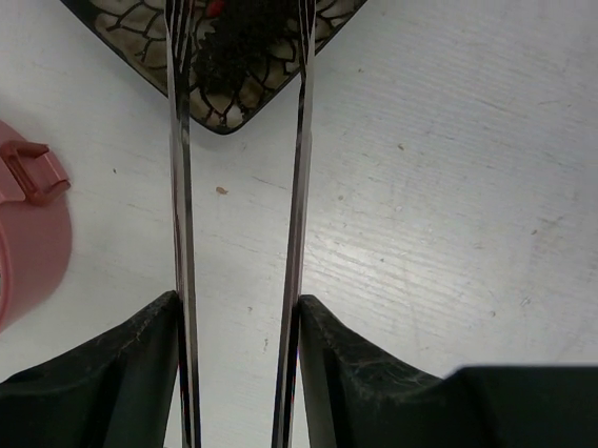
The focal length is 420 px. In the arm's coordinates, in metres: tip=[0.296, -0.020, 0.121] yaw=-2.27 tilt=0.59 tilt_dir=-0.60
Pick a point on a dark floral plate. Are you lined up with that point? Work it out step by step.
Dark floral plate: at (130, 25)
Spot straight below the gripper: (259, 229)
Error right in the picture ≈ -0.065 m
Error up in the picture ≈ 0.111 m
Picture right, in the arm's axes = (cos(yaw), sin(yaw)) = (cos(-2.27), sin(-2.27)) = (-0.644, -0.765)
Picture up, in the arm's axes = (-sin(yaw), cos(yaw)) = (0.765, -0.644)
Move = error right * picture right + error up * picture up = -0.065 * (-0.644, -0.765) + 0.111 * (0.765, -0.644) = (0.127, -0.022) m
New position = tip + move = (0.296, -0.020) + (0.127, -0.022) = (0.423, -0.042) m
Distance to move = sqrt(0.127^2 + (-0.022)^2) = 0.129 m
Lined up (within 0.02 m)? 0.129 >= 0.02, so no
